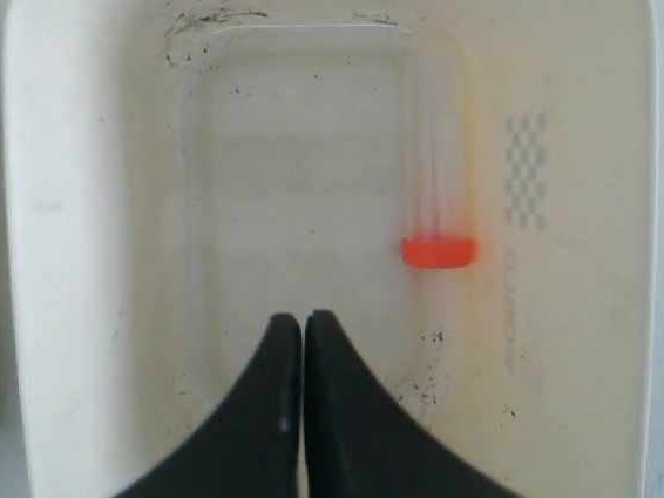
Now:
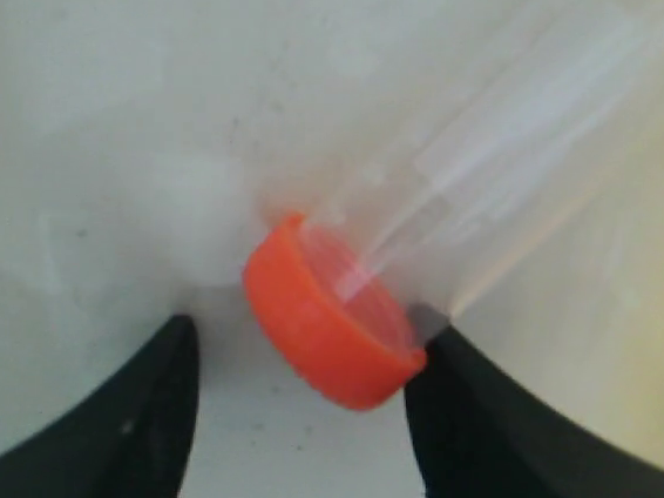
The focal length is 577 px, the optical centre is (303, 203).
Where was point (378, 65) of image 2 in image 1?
[333, 148]
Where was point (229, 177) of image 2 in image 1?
[284, 191]
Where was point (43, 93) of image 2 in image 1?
[224, 163]
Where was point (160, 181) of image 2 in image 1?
[260, 193]
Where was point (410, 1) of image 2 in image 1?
[341, 128]
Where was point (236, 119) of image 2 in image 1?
[286, 169]
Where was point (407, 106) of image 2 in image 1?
[345, 162]
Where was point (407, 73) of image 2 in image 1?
[343, 150]
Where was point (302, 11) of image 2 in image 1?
[306, 133]
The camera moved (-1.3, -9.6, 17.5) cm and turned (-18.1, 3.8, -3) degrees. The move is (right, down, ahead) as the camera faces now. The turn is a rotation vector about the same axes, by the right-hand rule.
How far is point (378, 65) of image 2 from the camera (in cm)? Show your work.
In image 1: (333, 148)
Lens distortion: small
With the camera's turn undone = (333, 148) rotated by (18.1, -3.8, 3) degrees = (303, -47)
Disparity in y = -47 - 65 = -112 px
Pixels from centre = -47 - 203 = -250 px
Depth = (focal length * move down - pixels from centre * move ahead) / disparity = (577 * (-9.6) - (-250) * 17.5) / (-112) = (-5539.2 - (-4375)) / (-112) = -1164.2 / (-112) = 10.4 cm
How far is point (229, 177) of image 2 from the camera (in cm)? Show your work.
In image 1: (284, 191)
Lens distortion: small
With the camera's turn undone = (284, 191) rotated by (18.1, -3.8, 3) degrees = (249, -2)
Disparity in y = -2 - 177 = -179 px
Pixels from centre = -2 - 203 = -205 px
Depth = (focal length * move down - pixels from centre * move ahead) / disparity = (577 * (-9.6) - (-205) * 17.5) / (-179) = (-5539.2 - (-3587.5)) / (-179) = -1951.7 / (-179) = 10.9 cm
